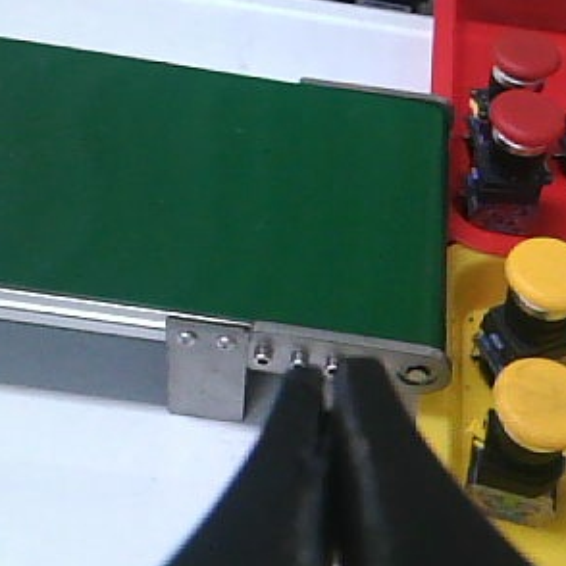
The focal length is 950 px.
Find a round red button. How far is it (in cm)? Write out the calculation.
Pixel: (528, 118)
Opposite edges: (492, 102), (559, 136)
Size in pixels = sqrt((559 - 492)**2 + (136 - 102)**2) = 75 px
True size ~ 3.6 cm
Distance from the camera = focal length * true size / size in pixels = 950 * 3.6 / 75 = 45.6 cm
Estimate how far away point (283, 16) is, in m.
0.631
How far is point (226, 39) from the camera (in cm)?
60.9
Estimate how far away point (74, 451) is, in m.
0.402
